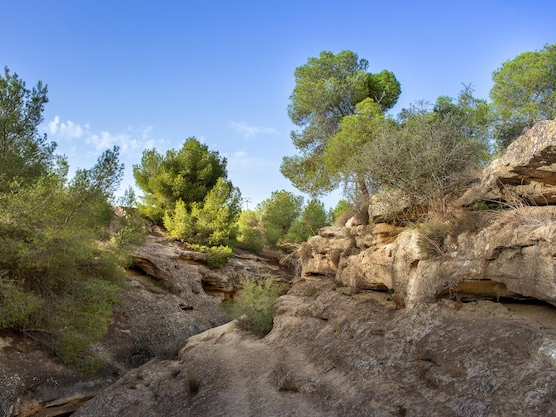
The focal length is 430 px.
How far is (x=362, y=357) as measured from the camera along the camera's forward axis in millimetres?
8516

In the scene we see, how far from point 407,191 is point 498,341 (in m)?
5.67

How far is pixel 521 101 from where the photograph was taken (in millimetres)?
19766

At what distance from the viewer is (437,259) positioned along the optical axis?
9154 mm

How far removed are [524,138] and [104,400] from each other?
11269 mm

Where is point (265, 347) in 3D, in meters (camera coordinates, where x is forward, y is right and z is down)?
(11.78, -0.35, 3.85)

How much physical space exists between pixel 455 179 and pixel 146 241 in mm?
17442

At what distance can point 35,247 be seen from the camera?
1184 cm

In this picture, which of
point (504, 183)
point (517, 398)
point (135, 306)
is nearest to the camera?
point (517, 398)

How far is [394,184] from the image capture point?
39.7ft

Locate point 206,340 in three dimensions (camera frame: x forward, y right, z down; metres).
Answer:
(14.06, -2.37, 4.38)

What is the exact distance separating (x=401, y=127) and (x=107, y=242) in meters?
11.9

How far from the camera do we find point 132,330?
52.6 feet

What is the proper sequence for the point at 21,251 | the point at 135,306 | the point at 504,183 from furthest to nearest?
the point at 135,306
the point at 21,251
the point at 504,183

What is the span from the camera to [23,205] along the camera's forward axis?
11.6 m

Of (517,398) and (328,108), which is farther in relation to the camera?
(328,108)

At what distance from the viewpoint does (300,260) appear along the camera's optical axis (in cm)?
1980

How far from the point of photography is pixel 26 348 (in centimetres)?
1174

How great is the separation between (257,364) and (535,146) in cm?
785

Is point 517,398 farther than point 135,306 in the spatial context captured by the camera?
No

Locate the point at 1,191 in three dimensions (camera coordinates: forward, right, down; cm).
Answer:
(1232, -814, -50)

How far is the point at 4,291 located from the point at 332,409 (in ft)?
28.4

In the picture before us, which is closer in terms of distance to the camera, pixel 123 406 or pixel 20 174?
pixel 123 406
